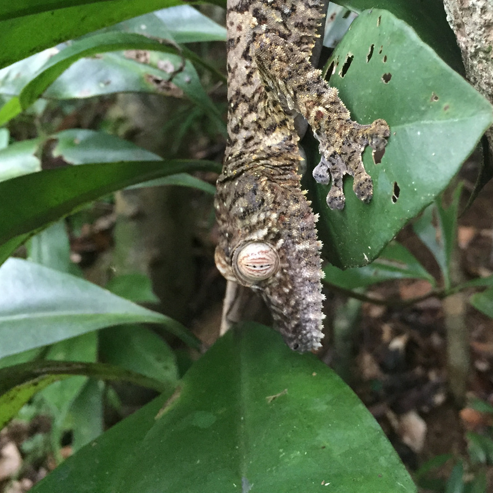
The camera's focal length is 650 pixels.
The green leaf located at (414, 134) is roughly 0.052m across.
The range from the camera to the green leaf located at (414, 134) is 0.142m.
